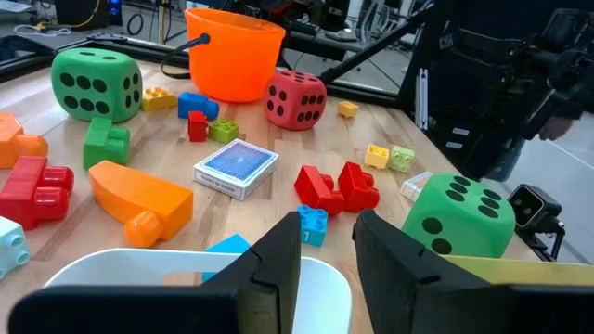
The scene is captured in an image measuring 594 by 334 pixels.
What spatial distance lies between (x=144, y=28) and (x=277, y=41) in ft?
16.872

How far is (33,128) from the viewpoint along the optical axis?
0.356 metres

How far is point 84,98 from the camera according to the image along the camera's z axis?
37.8 cm

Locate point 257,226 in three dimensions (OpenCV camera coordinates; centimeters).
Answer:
(-4.2, 5.6, 29.7)

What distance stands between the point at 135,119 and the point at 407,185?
1.284 feet

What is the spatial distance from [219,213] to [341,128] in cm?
33.0

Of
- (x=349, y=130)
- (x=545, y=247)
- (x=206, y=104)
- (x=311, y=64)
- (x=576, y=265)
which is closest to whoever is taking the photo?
(x=576, y=265)

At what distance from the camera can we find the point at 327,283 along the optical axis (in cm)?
16.3

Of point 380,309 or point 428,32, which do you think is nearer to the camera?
point 380,309

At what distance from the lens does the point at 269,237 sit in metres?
0.082

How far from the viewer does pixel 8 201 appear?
0.221 m

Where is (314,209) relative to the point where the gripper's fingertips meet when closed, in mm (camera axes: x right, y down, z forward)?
(5, 21, 196)

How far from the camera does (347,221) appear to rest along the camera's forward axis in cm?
33.4

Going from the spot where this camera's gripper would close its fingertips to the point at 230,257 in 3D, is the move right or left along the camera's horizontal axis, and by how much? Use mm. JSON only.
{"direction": "left", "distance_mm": 46}

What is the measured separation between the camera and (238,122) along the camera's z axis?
49.0 centimetres

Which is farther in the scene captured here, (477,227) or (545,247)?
(545,247)

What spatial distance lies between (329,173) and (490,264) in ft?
0.746

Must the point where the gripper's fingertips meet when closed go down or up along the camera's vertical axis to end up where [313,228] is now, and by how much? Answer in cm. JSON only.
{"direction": "down", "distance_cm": 3.6}

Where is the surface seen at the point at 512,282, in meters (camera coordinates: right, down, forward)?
(0.160, 0.085, 0.223)

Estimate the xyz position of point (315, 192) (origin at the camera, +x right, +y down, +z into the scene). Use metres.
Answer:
(0.016, 0.024, 0.315)

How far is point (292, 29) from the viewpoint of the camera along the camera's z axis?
107.5 centimetres

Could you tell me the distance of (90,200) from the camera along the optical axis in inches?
10.99

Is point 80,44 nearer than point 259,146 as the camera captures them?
No

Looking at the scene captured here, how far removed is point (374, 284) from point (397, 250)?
0.053 feet

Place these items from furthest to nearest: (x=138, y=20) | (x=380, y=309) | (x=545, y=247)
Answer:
(x=138, y=20), (x=545, y=247), (x=380, y=309)

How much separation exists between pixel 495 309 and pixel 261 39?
511mm

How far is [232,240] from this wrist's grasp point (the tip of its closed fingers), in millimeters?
142
